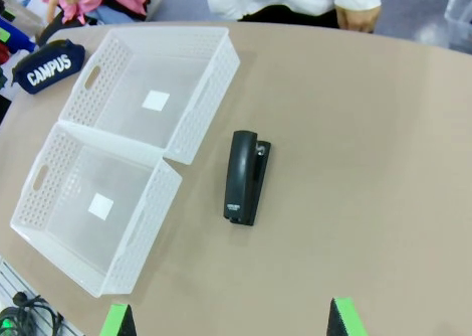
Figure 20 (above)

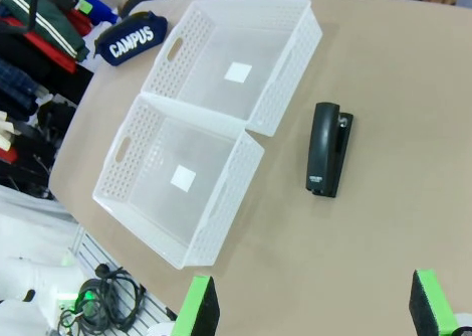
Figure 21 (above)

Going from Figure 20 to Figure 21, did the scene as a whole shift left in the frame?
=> no
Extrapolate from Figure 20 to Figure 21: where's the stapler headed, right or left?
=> right
